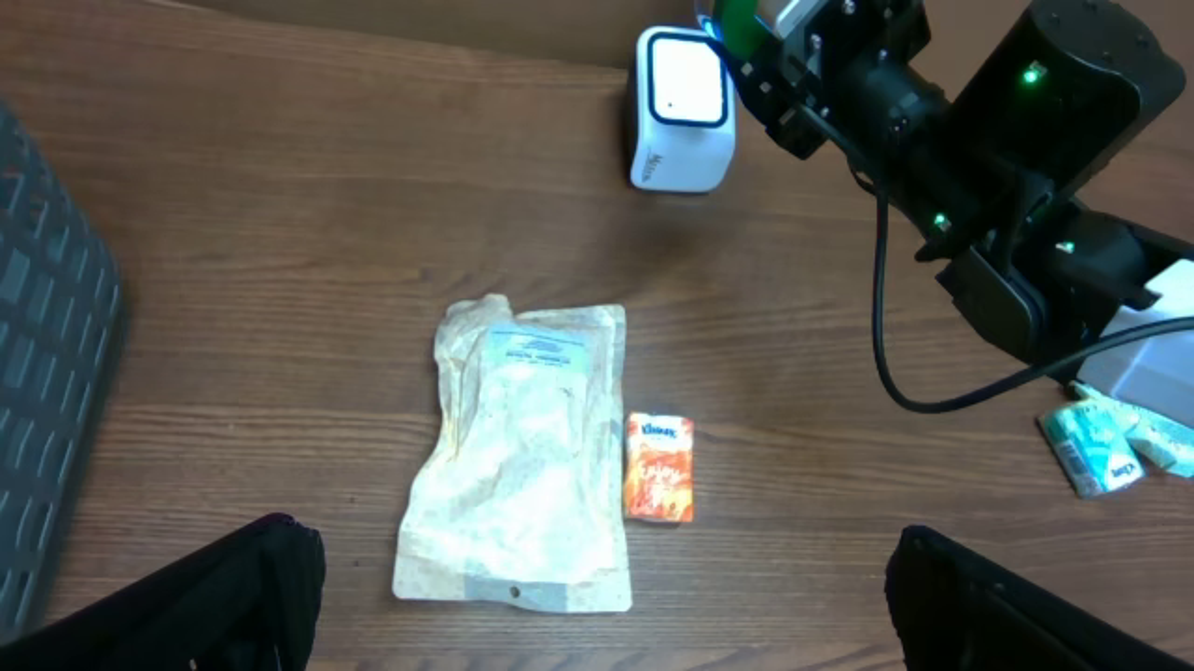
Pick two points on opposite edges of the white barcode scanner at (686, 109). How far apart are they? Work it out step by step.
Actual size ≈ 9.3 cm
Opposite edges: (627, 107), (733, 112)
Size in the image = √((733 − 627)² + (112 − 107)²) = 106 px
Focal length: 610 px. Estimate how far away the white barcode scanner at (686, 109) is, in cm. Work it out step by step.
Distance from the camera = focal length × actual size / size in the image = 610 × 9.3 / 106 = 53.5 cm
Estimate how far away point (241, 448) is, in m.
0.414
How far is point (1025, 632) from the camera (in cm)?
6.6
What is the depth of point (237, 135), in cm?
50.9
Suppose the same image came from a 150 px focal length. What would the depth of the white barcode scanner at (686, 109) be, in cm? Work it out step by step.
Distance from the camera = focal length × actual size / size in the image = 150 × 9.3 / 106 = 13.2 cm
